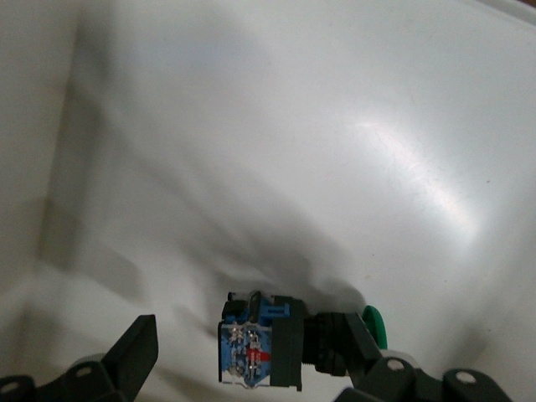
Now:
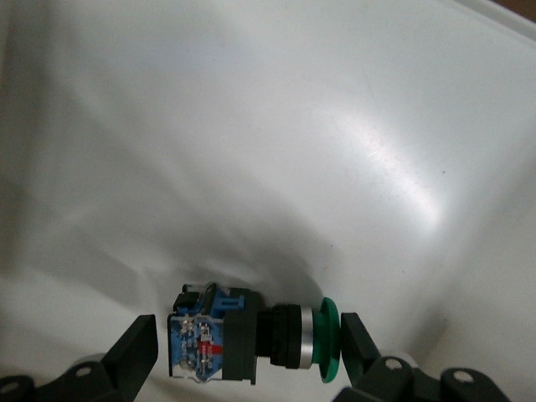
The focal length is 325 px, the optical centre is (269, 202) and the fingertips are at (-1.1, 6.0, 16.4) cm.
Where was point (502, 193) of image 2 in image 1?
out of view
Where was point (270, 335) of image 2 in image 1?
[316, 343]
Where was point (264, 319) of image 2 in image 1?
[310, 327]
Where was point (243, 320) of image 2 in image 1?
[290, 328]
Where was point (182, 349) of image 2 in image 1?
[231, 356]
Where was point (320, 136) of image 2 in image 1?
[362, 148]
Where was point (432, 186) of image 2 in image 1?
[476, 195]
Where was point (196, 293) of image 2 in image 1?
[242, 301]
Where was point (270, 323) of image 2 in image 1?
[316, 331]
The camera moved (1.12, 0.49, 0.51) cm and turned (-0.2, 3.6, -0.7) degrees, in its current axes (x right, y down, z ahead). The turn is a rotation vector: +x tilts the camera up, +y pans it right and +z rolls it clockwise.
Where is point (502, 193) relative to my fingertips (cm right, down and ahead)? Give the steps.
In image 1: out of view, so can't triangulate
Depth by eye ≈ 15.9 cm
Right of the camera = (x − centre x) × depth / focal length = (502 − 269) × 15.9 / 325 = 11.4 cm
Down from the camera = (y − centre y) × depth / focal length = (193 − 202) × 15.9 / 325 = -0.4 cm
Offset = (right, down, depth) − fingertips = (11.4, -0.4, 15.9) − (-1.1, 6.0, 16.4) = (12.5, -6.4, -0.5) cm
Is that point where the fingertips would close? no
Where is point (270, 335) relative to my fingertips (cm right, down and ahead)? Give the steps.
In image 1: (316, 343)
Lens distortion: small
With the camera's turn undone = (316, 343) rotated by (0.2, -3.6, 0.7) degrees = (294, 341)
Shift in x = 294 − 270 = 24 px
Pixels from centre = 294 − 269 = 25 px
Depth = (focal length × move right − pixels from centre × move ahead) / shift = (325 × 1.12 − 25 × 0.51) / 24 = (364 − 12.75) / 24 = 351.25 / 24 = 14.6 cm
Right of the camera = (x − centre x) × depth / focal length = (270 − 269) × 14.6 / 325 = 0.0 cm
Down from the camera = (y − centre y) × depth / focal length = (335 − 202) × 14.6 / 325 = 6.0 cm
Offset = (right, down, depth) − fingertips = (0.0, 6.0, 14.6) − (-1.1, 6.0, 16.4) = (1.1, 0.0, -1.8) cm
Is that point where the fingertips would close? yes
